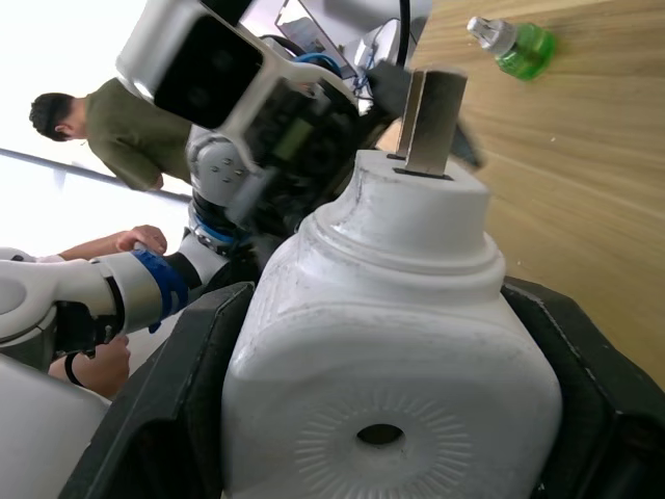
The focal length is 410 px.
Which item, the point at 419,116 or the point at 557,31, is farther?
the point at 557,31

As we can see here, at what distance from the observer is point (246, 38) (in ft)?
0.529

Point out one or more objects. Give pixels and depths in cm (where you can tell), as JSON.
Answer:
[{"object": "metal plug prongs", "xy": [431, 119], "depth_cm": 6.7}, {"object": "person", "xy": [126, 129]}]

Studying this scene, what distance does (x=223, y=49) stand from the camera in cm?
15.5

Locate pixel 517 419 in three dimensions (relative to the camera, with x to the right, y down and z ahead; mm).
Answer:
(29, 27, 64)

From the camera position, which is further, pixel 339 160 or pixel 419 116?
pixel 339 160

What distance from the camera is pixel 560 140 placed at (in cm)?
31.4

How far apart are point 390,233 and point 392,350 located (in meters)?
0.018

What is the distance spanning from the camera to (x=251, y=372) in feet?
0.201

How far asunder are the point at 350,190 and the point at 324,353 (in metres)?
0.029

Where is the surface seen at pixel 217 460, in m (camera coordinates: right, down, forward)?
(-0.020, 0.035, 0.068)

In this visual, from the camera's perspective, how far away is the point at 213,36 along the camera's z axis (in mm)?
151

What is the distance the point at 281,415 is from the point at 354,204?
1.43 inches

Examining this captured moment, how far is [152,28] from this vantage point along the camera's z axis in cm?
14.7

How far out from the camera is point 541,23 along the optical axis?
1.203ft

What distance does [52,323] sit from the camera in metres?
0.276

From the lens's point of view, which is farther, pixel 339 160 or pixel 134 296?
pixel 134 296

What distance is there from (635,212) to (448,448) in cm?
24.9
